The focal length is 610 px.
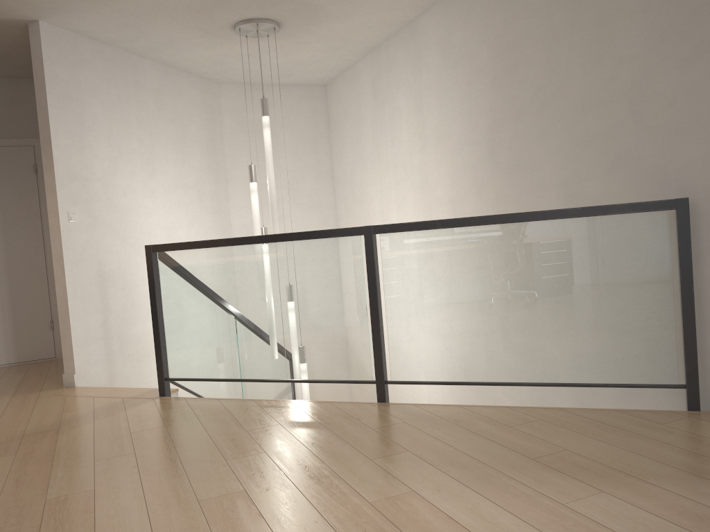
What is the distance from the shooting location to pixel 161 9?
14.6 feet

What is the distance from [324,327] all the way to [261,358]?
0.48 m

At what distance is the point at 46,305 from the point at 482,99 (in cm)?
447

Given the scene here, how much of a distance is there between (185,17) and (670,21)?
3.35 metres

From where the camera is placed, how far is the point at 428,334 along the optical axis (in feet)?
11.0

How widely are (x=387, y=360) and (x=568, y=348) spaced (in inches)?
127

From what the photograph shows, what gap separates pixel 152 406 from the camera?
149 inches

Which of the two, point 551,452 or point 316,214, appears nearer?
point 551,452

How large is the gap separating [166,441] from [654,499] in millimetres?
2199

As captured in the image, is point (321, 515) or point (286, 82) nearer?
point (321, 515)

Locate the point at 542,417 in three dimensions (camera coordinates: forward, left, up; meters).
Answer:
(2.98, -0.91, -0.73)

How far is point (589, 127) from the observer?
346cm

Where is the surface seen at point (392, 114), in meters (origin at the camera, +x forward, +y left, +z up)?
(5.60, -0.34, 1.38)

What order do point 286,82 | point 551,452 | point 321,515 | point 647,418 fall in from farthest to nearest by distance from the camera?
point 286,82 > point 647,418 > point 551,452 > point 321,515

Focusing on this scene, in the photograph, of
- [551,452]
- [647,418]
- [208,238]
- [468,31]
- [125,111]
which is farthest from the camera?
[208,238]

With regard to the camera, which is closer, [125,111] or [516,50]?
[516,50]

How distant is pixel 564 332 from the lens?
3.10 metres

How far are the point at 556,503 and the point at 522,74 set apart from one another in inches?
110

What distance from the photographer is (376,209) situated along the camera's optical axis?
609cm

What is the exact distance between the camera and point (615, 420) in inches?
112

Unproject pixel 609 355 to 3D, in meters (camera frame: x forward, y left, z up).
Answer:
(3.03, -1.25, -0.44)

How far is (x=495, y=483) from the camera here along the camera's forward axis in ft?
7.40

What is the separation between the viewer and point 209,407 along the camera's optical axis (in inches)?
144
